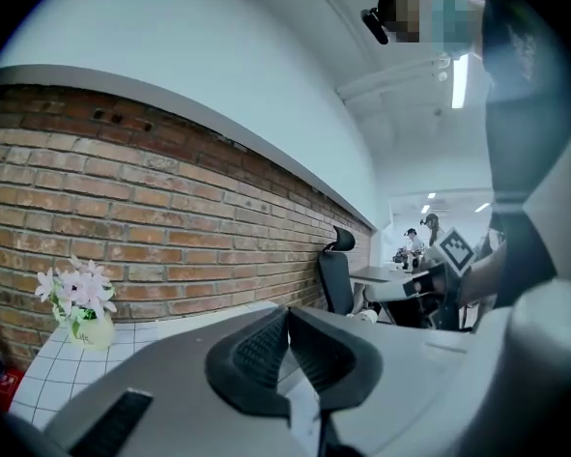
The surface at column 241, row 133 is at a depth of 19.2 inches.
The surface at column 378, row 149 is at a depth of 98.1 inches.
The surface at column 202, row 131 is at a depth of 18.4 inches.
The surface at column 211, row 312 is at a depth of 18.6 inches.
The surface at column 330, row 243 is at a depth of 41.2 inches.
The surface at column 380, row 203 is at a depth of 94.6 inches.
